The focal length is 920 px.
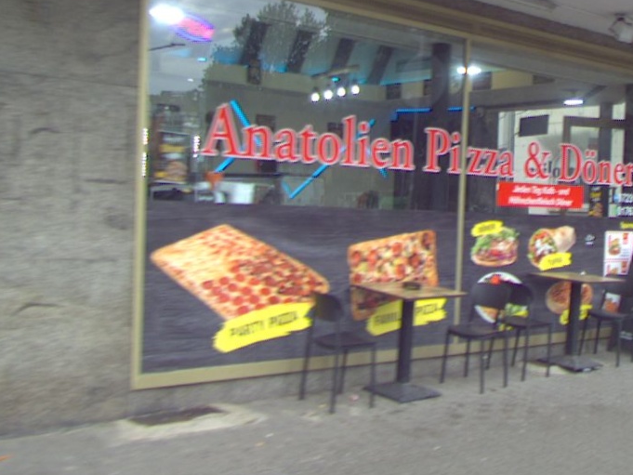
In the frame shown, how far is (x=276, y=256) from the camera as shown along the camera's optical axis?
631 centimetres

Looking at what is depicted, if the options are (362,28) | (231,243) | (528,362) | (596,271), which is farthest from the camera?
(596,271)

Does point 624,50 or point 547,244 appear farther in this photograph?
point 624,50

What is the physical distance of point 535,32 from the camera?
7832mm

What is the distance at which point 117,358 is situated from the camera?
5616 mm

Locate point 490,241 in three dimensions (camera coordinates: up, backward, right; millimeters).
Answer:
(-27, -7582, 1447)

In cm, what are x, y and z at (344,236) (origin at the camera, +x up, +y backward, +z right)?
(1, -663, 21)

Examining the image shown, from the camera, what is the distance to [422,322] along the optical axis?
23.6 feet

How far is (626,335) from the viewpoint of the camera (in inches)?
339

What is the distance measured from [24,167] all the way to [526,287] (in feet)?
14.7

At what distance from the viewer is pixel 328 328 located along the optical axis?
657 cm

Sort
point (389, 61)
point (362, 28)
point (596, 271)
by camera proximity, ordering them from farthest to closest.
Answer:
1. point (389, 61)
2. point (596, 271)
3. point (362, 28)

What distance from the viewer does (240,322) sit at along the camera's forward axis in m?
6.18

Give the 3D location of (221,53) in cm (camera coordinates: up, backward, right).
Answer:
(209, -1098, -110)

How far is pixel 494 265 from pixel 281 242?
7.11ft

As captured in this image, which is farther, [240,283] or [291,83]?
[291,83]

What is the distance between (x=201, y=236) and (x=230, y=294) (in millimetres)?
429

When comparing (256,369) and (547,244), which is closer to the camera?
(256,369)

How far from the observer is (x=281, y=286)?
20.8ft

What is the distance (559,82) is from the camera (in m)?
9.97

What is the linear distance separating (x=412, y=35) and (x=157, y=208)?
279 cm

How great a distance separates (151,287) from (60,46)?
1.47 m

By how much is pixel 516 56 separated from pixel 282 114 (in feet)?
14.2
